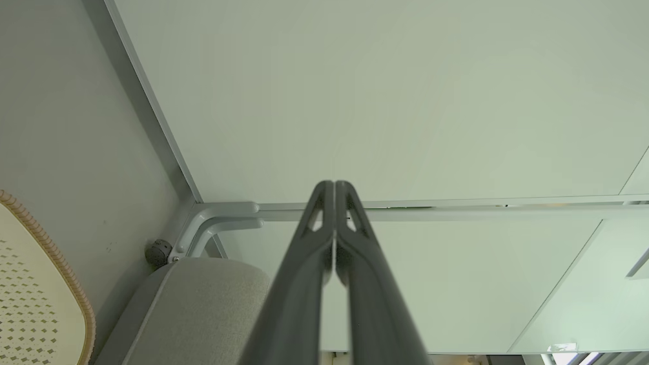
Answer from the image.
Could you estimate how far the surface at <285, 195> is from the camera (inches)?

34.5

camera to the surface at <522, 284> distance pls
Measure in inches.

43.0

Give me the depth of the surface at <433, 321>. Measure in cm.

129.4

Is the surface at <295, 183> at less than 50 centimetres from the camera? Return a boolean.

false

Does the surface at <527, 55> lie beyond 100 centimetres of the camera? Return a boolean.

false

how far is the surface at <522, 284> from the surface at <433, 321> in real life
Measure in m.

0.379

